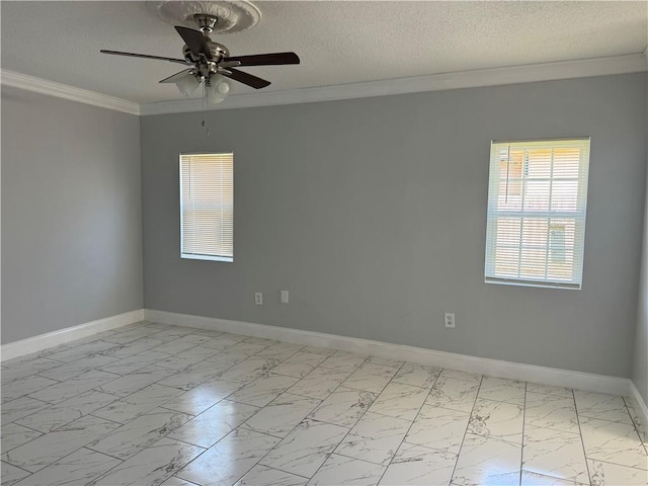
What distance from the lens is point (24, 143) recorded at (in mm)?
4090

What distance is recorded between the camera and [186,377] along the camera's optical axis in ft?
12.2

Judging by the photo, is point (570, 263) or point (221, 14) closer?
point (221, 14)

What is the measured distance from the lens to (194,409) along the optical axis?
3141 mm

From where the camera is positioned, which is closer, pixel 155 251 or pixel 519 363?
pixel 519 363

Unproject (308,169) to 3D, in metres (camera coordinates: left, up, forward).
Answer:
(0.16, 0.73, 4.45)

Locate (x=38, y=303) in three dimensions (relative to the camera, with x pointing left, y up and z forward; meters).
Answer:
(2.74, -0.58, 4.29)

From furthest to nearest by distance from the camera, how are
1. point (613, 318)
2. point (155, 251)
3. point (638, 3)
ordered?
point (155, 251), point (613, 318), point (638, 3)

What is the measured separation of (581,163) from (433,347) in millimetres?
1936

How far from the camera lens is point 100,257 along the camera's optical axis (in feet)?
16.1

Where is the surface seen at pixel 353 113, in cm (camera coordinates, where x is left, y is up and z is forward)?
(-28, 121, 420)

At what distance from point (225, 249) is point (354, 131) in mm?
1949

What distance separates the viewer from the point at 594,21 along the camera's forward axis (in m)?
2.64

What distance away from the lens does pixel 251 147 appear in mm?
4707

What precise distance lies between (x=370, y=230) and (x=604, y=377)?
222cm

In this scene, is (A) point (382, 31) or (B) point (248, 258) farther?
(B) point (248, 258)

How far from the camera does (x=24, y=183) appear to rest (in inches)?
162

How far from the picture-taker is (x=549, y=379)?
362 centimetres

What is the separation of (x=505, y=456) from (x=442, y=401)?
0.73 metres

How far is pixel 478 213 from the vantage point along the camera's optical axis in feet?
12.4

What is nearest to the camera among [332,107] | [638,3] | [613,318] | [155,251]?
[638,3]

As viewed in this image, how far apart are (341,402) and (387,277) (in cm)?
130

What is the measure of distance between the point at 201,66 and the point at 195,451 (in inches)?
86.4
